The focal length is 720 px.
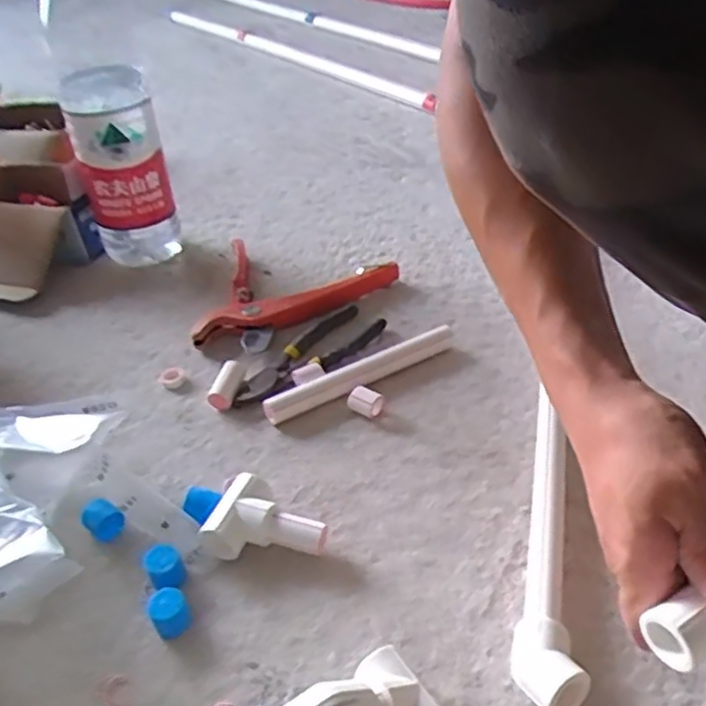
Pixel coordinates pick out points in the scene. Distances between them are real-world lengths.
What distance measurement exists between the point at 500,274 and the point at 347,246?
40.8 centimetres

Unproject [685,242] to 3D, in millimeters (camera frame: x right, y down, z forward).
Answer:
(112, -37, 241)

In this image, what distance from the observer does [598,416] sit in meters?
0.36

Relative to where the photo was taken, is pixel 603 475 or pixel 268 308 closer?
pixel 603 475

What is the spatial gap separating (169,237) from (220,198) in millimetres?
159

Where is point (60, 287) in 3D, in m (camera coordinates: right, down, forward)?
(-0.312, -0.070, 0.764)

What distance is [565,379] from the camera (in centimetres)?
38.6

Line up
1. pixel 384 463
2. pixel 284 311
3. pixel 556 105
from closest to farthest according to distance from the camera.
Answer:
pixel 556 105, pixel 384 463, pixel 284 311

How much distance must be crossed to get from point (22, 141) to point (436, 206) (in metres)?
0.63

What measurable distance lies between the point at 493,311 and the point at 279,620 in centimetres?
36.8

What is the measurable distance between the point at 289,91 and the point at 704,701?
3.811ft

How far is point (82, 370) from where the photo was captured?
66.3cm

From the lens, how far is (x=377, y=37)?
161.1 centimetres

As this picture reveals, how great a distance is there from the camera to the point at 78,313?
28.76 inches

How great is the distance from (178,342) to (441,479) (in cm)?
29.5

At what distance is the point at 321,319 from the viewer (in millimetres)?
678

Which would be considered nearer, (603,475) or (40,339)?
(603,475)

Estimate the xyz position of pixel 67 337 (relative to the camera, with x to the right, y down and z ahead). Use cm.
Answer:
(-27.7, -1.5, 69.5)

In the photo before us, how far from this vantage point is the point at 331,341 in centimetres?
64.7

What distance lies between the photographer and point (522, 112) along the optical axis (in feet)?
0.73

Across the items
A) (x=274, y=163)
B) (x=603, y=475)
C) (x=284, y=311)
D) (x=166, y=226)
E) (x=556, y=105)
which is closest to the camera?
(x=556, y=105)

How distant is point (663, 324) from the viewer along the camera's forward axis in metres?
0.64

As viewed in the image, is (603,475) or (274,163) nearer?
(603,475)
